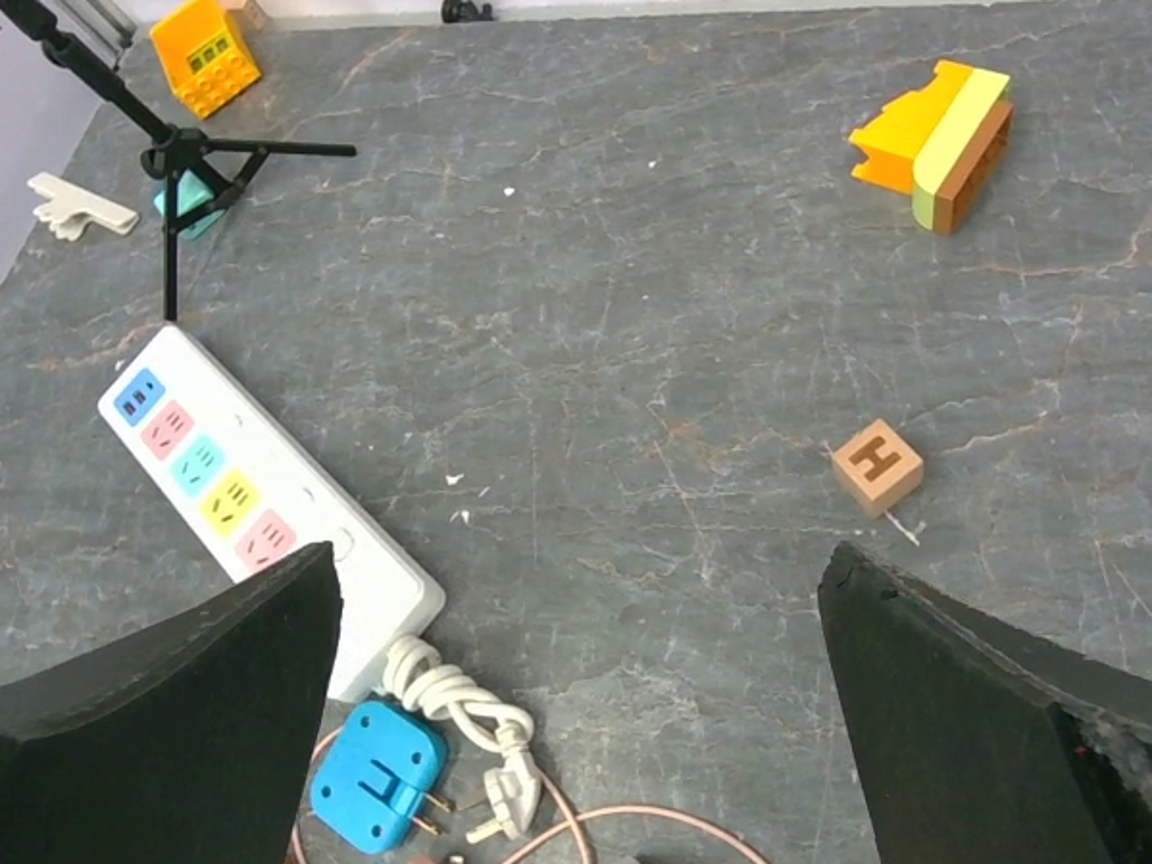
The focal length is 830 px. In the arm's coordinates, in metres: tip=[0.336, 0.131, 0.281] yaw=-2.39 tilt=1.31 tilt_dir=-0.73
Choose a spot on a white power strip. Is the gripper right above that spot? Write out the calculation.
White power strip: pixel (260, 501)
Where the gripper would land: (770, 718)
Offset right in the picture ≈ -0.282 m
Offset up in the picture ≈ 0.130 m
Picture right, in the arm's axes = (cos(yaw), sin(yaw)) = (cos(-2.39), sin(-2.39)) = (-0.731, -0.683)
Picture up, in the arm's axes = (-sin(yaw), cos(yaw)) = (0.683, -0.731)
Move = offset right · picture right + offset up · picture up = -0.282 · (-0.731, -0.683) + 0.130 · (0.683, -0.731) = (0.295, 0.098) m
Target = tip + move = (0.336, 0.131) + (0.295, 0.098) = (0.631, 0.229) m
Distance to move = √(0.295² + 0.098²) = 0.311 m
Lined up (within 0.02 m)? 0.311 ≥ 0.02, so no
